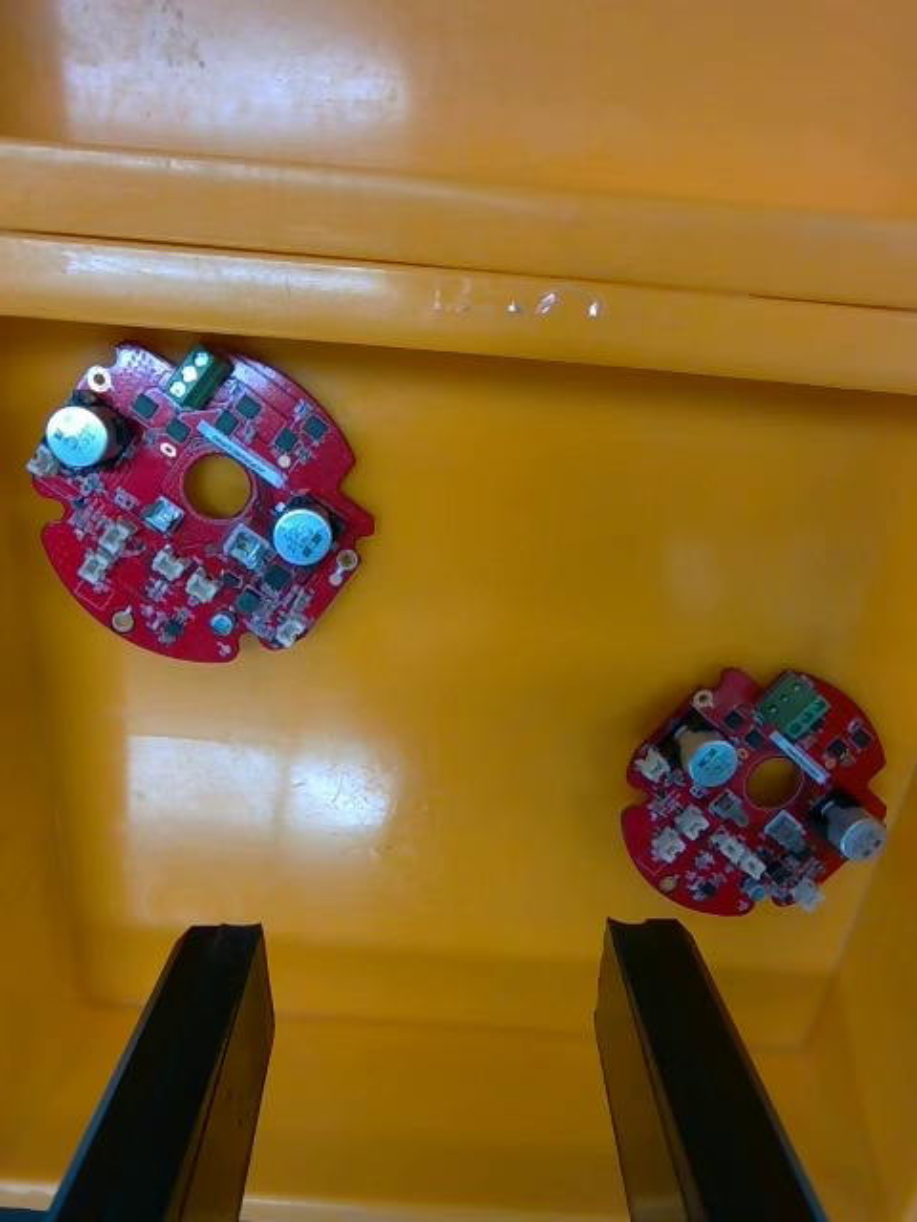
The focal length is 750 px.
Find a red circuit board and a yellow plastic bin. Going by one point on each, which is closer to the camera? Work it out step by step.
Red circuit board: at (839, 745), depth ≈ 24.8 cm
Yellow plastic bin: at (549, 308), depth ≈ 14.2 cm
Comparison: 14.2 < 24.8
Closer to the camera: yellow plastic bin
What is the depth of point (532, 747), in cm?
25.5
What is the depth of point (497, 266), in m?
0.14
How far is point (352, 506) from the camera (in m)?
0.22
